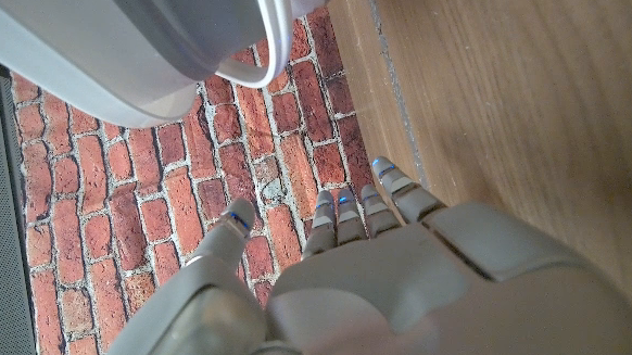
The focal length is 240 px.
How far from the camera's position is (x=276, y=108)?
22.10 inches

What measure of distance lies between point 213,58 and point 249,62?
50.3cm

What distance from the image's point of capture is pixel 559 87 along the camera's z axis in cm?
10.5

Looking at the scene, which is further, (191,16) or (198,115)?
(198,115)

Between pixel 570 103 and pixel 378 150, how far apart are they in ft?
1.08

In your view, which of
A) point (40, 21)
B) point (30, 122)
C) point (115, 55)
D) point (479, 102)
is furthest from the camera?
point (30, 122)

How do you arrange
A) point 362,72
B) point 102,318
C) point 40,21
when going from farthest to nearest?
point 102,318
point 362,72
point 40,21

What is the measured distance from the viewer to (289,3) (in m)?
0.11

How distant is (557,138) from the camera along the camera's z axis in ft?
0.37

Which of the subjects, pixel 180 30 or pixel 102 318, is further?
pixel 102 318

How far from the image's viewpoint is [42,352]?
1.655 ft

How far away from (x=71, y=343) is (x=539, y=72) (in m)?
0.83

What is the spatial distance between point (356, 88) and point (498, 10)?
36.3cm

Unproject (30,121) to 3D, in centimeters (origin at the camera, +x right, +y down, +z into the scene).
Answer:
(-70.7, -12.8, 59.1)

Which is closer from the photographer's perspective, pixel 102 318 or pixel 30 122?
pixel 102 318

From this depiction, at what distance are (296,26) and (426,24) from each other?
1.517 ft

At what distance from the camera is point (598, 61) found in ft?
0.30

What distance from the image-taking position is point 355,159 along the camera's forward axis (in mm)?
539

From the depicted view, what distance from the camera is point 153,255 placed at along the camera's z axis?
21.12 inches

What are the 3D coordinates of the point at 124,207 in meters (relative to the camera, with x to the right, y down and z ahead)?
(-0.440, 0.064, 0.546)

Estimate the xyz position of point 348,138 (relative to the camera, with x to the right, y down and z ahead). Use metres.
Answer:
(0.071, -0.080, 0.544)

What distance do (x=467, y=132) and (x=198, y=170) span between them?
0.53 m

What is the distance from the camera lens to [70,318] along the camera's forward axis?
51.3 cm
